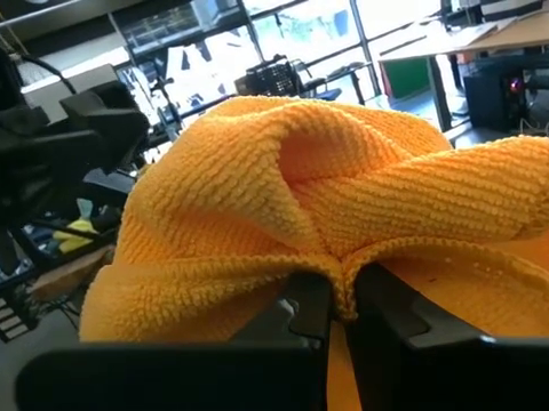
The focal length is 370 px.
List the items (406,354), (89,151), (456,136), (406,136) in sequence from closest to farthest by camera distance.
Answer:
1. (406,354)
2. (406,136)
3. (89,151)
4. (456,136)

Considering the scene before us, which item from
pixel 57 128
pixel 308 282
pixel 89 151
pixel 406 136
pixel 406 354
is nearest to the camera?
pixel 406 354

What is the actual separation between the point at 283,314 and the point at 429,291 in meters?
0.04

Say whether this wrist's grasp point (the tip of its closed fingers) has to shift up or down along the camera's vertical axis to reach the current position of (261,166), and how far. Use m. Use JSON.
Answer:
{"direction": "up", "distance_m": 0.027}

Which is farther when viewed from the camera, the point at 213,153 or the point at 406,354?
the point at 213,153

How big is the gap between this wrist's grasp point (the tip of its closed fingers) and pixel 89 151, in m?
0.17

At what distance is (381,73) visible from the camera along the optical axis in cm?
402.7

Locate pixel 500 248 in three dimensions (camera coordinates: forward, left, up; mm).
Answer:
(89, -57, -11)

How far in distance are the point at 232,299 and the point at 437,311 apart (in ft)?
0.16

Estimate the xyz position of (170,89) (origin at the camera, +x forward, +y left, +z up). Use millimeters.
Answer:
(3964, 1065, 1207)

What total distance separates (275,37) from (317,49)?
1.558ft

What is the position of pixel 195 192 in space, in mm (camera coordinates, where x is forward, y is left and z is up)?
(89, 18, 3)

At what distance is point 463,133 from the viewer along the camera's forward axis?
126.50 inches

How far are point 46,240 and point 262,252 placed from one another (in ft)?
5.50

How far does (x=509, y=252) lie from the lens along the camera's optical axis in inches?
3.65

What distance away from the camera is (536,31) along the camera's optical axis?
1.96 metres

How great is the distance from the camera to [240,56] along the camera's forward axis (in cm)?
399.4

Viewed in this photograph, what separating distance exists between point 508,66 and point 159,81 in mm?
3259

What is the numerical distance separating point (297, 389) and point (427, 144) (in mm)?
98

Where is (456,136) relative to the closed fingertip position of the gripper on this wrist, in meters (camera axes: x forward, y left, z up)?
(3.093, -1.616, 0.639)

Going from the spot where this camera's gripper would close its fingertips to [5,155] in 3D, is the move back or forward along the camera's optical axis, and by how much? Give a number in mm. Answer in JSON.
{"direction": "forward", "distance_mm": 112}

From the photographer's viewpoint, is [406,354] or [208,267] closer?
[406,354]

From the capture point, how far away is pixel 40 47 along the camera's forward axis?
4.02 metres

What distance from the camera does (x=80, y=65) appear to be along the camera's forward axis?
13.411 feet

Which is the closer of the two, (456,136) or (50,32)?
(456,136)

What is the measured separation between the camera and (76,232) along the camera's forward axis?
1510mm

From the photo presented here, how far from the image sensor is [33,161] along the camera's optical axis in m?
0.22
